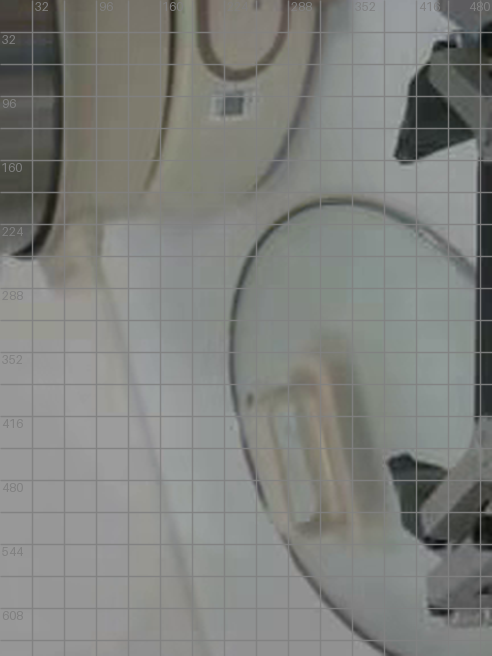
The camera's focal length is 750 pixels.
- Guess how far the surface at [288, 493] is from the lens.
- Approximately 42.5 cm
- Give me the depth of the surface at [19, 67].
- Approximately 31.2 cm
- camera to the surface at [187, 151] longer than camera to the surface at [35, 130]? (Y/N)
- Y
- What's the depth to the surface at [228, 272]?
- Approximately 54.0 cm
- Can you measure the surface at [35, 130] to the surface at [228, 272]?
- Approximately 22.7 cm
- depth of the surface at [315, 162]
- Approximately 42.8 cm
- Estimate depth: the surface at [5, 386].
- Approximately 68.9 cm
